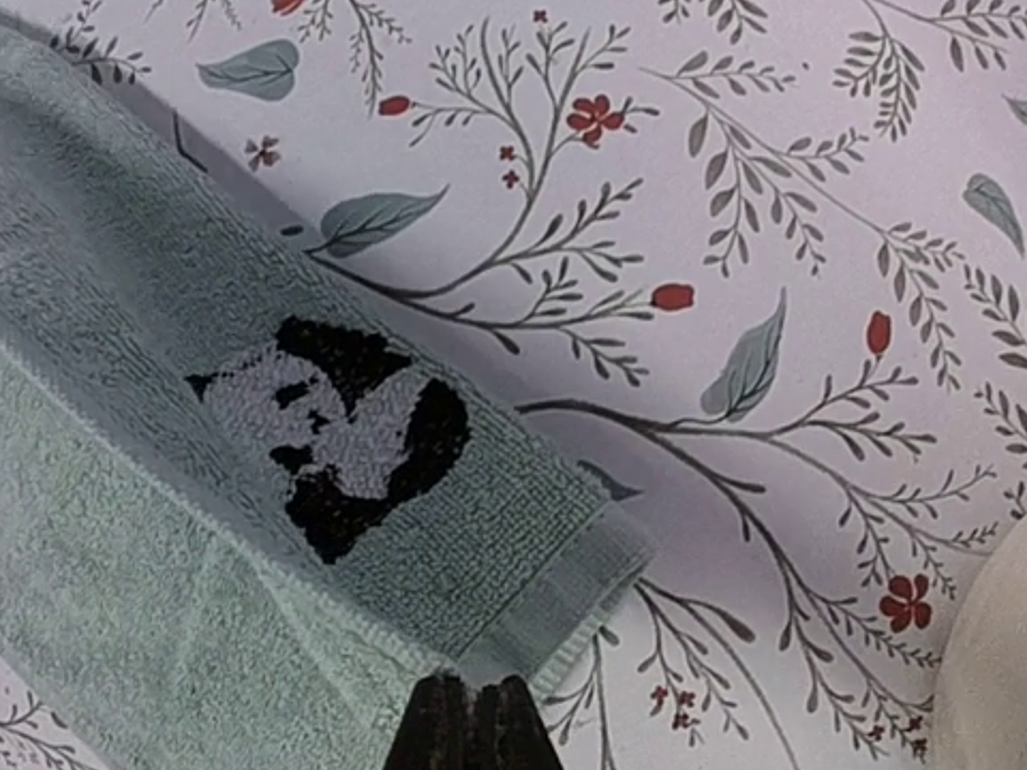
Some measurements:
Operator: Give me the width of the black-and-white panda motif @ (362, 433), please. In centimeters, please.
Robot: 3.8cm.
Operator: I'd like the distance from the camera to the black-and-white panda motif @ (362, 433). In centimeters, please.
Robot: 15.9cm.
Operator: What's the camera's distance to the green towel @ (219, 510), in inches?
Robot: 5.8in.
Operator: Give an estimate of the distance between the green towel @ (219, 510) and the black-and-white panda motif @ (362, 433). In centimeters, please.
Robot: 3.6cm.
